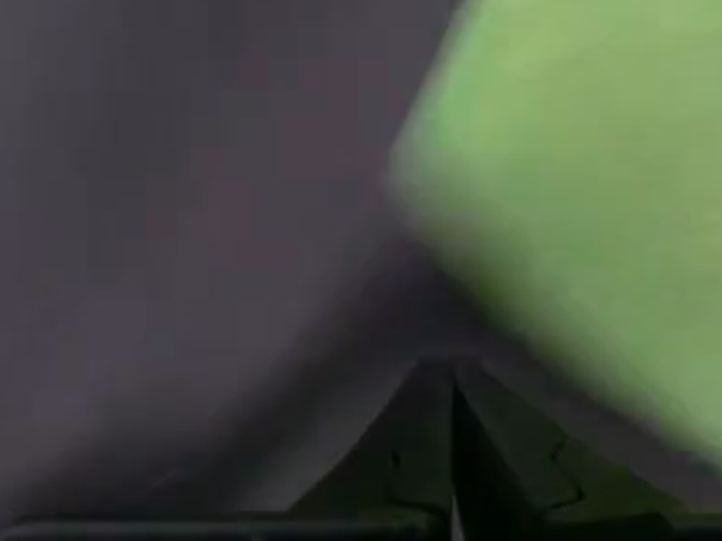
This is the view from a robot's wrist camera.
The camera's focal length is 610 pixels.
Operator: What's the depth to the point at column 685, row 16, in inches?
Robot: 4 inches, roughly.
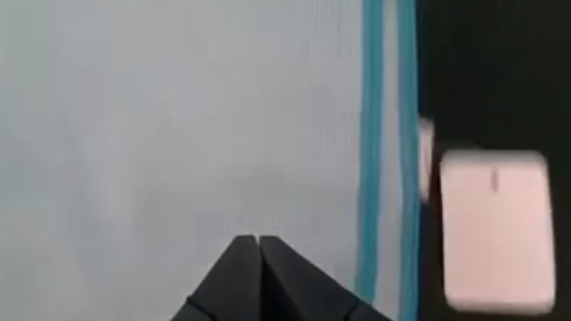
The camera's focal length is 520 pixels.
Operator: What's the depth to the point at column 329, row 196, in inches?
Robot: 8 inches, roughly.
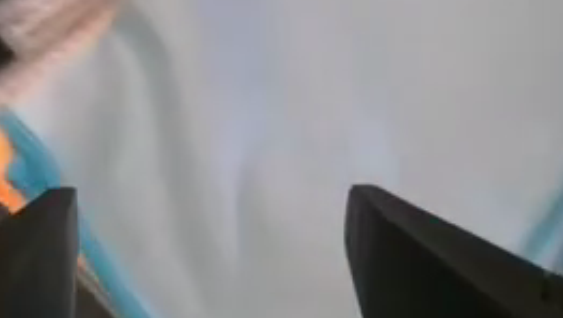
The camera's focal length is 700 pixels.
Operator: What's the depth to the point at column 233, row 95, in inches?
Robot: 9 inches, roughly.
